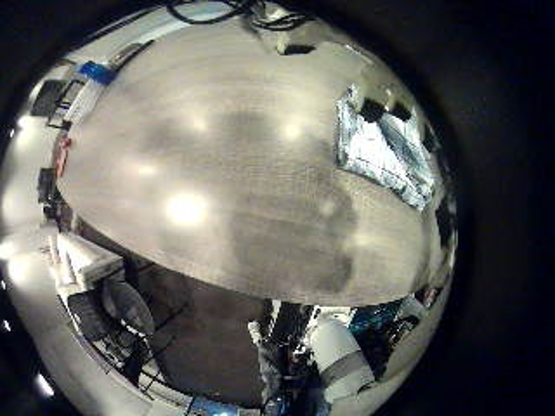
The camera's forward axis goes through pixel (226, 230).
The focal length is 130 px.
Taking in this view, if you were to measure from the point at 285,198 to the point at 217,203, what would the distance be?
3.15 inches

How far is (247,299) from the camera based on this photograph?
3.194 feet

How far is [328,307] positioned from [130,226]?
419 mm

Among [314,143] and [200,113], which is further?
[200,113]

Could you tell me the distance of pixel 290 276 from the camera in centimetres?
14.7

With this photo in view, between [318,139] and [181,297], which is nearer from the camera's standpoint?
[318,139]

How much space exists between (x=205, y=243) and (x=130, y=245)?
14.6cm

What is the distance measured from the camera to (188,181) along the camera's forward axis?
0.16m

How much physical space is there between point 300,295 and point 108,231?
1.185 feet

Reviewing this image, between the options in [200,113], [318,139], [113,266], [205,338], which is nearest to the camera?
[318,139]

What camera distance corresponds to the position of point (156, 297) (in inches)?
46.62

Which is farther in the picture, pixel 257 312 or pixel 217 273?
pixel 257 312

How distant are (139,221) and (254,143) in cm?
20.2

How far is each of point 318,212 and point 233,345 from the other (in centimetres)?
157.8

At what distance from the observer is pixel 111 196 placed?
0.651 ft

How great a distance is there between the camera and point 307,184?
0.13m

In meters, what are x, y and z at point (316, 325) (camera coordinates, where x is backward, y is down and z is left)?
(-0.207, 0.209, -0.200)

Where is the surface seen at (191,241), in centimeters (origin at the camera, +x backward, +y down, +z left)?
(-17.0, 1.5, 4.6)

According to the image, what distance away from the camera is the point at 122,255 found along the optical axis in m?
1.12

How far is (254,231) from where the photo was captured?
0.15 metres

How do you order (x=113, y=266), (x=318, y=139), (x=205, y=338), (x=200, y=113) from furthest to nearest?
1. (x=205, y=338)
2. (x=113, y=266)
3. (x=200, y=113)
4. (x=318, y=139)

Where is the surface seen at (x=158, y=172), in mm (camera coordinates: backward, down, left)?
(-168, -86, 99)

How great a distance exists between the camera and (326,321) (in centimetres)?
19.8
